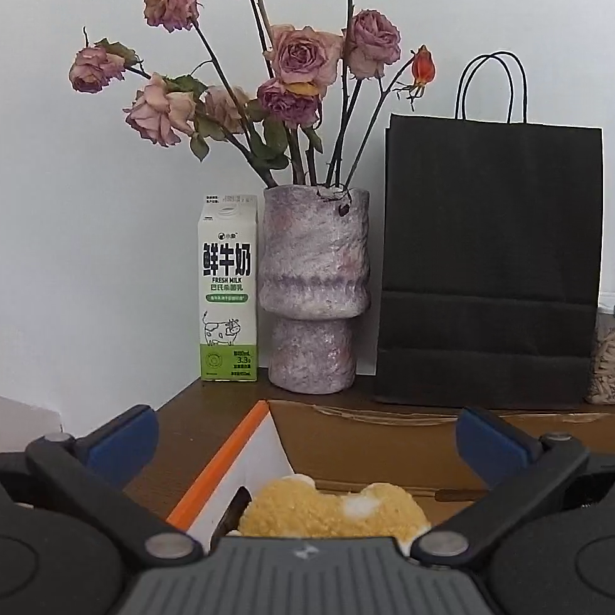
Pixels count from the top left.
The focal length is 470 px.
If the milk carton @ column 226, row 228 stays put, which way does the black paper bag @ column 491, row 268 go to reach it, right or left?
a) right
b) left
Answer: b) left
I'm curious, is the vase @ column 313, row 262 narrower than 6.7 cm?
a) Yes
b) No
Answer: b) No
Is the cardboard box @ column 344, row 449 farther from the camera or closer to it than the vase @ column 313, row 262?
a) farther
b) closer
Answer: b) closer
If the milk carton @ column 226, row 228 were picked up and set down at the cardboard box @ column 344, row 449, which way would it have moved across the image: left or right?
a) right
b) left
Answer: a) right
Seen from the wrist camera, is moving the black paper bag @ column 491, row 268 toward the vase @ column 313, row 262 a move to the right or to the left?
a) right
b) left
Answer: b) left
